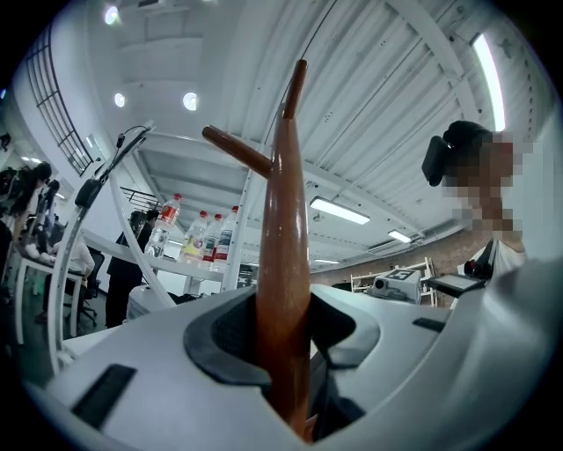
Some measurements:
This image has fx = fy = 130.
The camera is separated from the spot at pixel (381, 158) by 142 centimeters.
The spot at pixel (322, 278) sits 565 centimeters from the camera.
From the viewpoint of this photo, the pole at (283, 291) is 8 centimeters away.
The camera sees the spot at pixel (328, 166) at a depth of 169 centimeters.
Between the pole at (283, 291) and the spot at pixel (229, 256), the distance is 28 centimeters.
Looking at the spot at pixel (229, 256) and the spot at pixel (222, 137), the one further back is the spot at pixel (229, 256).
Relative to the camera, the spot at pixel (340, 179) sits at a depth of 181 centimeters.
